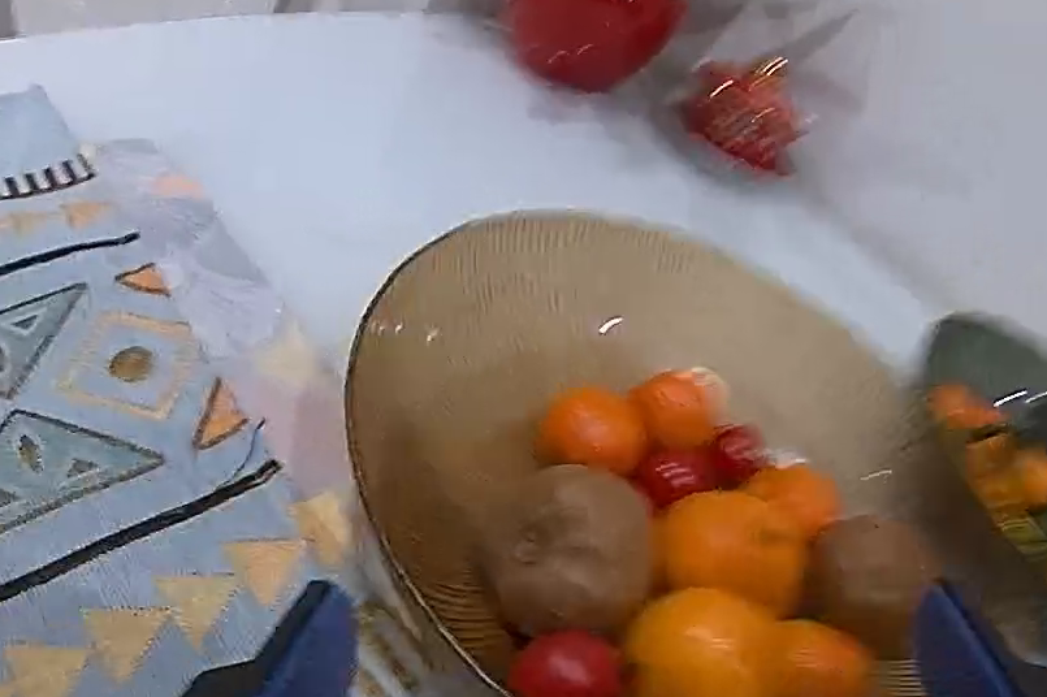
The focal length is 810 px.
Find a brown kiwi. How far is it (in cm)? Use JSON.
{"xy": [567, 552], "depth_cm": 24.5}
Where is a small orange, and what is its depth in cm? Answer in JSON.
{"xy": [589, 428], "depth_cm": 31.1}
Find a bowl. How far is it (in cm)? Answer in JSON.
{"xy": [510, 311], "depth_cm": 33.3}
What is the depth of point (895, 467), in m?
0.364
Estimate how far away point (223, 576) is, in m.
0.217
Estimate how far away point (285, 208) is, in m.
0.372
